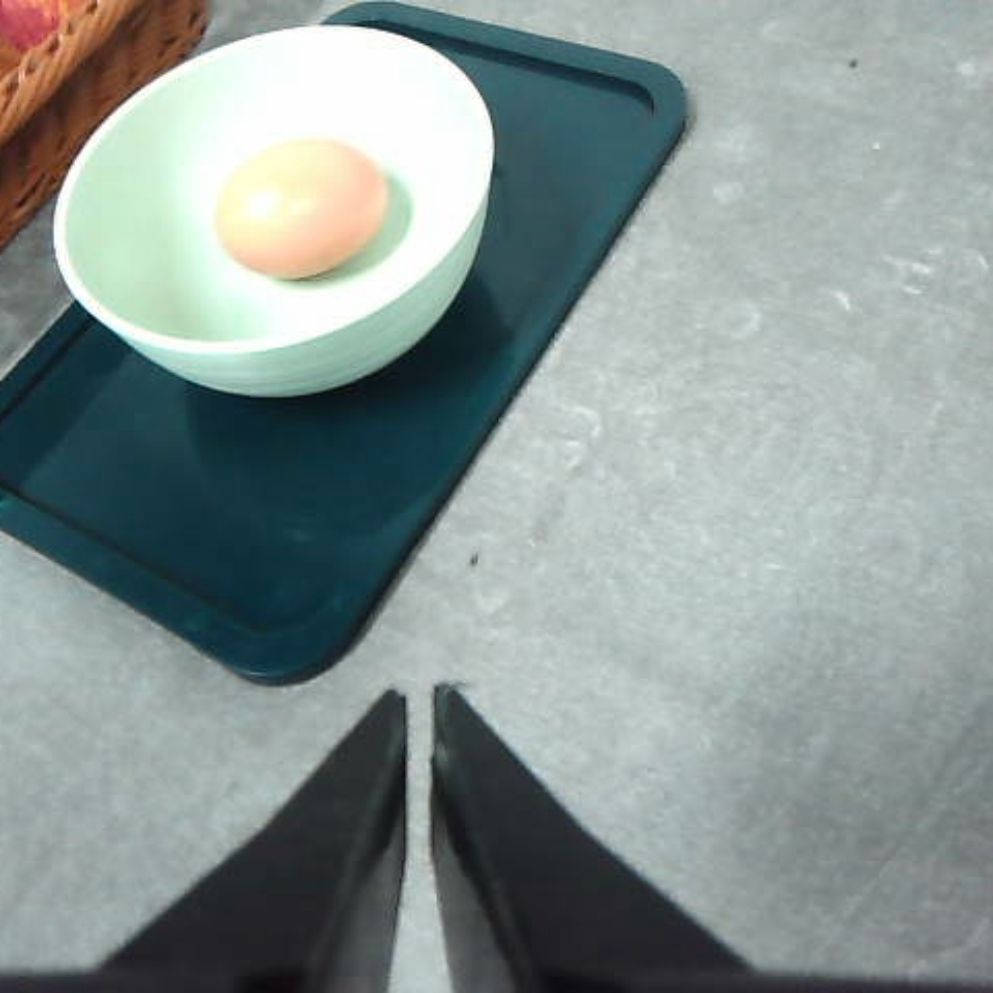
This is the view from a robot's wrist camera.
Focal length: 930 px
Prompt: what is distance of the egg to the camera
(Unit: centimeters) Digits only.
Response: 29.6

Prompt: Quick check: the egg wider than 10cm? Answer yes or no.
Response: no

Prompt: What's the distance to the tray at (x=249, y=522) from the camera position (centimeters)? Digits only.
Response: 28.9

